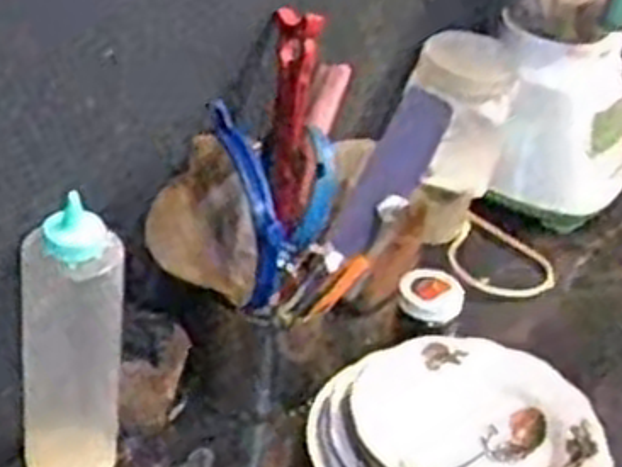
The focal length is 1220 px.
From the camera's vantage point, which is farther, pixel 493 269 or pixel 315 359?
pixel 493 269

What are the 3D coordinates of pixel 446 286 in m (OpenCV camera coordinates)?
(0.113, 0.044, 1.033)

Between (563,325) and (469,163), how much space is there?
176 millimetres

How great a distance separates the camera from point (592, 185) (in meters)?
1.275

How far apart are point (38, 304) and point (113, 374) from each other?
0.089 meters

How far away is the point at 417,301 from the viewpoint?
1.041m

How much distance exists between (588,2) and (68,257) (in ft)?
1.973

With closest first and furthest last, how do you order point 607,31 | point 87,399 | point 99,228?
1. point 99,228
2. point 87,399
3. point 607,31

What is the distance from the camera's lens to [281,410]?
39.60 inches

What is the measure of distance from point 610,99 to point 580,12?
0.102 metres

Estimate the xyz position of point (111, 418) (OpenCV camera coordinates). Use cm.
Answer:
(-15.1, 14.0, 91.8)

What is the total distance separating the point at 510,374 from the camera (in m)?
0.953

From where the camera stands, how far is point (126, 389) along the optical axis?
922 mm

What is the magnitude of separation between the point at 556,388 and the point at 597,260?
35.0 cm

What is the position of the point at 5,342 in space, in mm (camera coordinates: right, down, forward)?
(-213, 76, 844)

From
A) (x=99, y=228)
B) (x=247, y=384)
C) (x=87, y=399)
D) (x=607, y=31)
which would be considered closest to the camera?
(x=99, y=228)

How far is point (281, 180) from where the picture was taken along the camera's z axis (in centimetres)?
97.2

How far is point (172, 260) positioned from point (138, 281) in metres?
0.070

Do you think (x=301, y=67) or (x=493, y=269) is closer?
(x=301, y=67)

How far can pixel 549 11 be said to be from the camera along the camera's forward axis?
3.905ft

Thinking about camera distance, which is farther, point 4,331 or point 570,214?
point 570,214

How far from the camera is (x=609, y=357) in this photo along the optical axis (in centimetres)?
115.4

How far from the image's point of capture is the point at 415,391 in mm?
943
